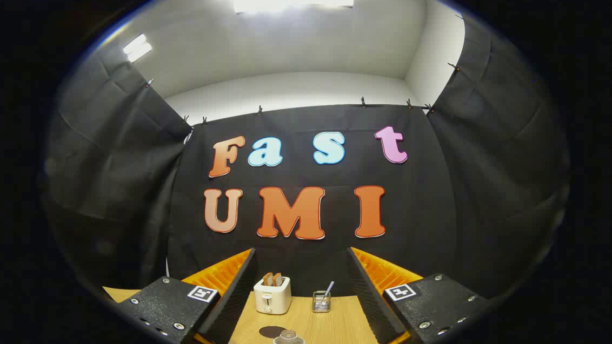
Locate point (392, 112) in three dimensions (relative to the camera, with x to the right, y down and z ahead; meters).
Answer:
(0.619, -0.498, 1.101)

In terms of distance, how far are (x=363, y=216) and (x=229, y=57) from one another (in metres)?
2.603

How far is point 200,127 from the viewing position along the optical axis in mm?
1389

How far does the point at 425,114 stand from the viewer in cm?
112.0

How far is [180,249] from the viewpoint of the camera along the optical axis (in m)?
0.819

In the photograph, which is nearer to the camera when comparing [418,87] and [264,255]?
[264,255]

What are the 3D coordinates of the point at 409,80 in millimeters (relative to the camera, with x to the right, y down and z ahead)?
(1455, -1494, 1846)

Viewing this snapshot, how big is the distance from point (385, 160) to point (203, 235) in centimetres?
115.9

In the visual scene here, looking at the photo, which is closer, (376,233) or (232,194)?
(376,233)

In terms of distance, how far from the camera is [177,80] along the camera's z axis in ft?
6.294

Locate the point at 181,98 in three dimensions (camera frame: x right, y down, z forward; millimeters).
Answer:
(-2119, -1485, 2219)

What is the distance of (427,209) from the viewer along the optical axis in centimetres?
73.3

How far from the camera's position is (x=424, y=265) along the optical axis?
59.9cm

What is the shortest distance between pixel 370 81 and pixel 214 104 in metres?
2.025

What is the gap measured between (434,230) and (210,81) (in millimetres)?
3217

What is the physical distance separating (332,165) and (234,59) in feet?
7.267

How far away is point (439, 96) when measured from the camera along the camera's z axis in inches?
35.22

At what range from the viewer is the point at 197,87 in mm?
2177

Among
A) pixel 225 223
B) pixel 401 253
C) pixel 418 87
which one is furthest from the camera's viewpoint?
pixel 418 87

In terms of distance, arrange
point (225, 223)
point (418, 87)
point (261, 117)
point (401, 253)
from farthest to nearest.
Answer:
point (418, 87)
point (261, 117)
point (225, 223)
point (401, 253)

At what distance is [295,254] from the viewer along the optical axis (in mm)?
737

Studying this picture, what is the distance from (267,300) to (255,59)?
267.8 centimetres
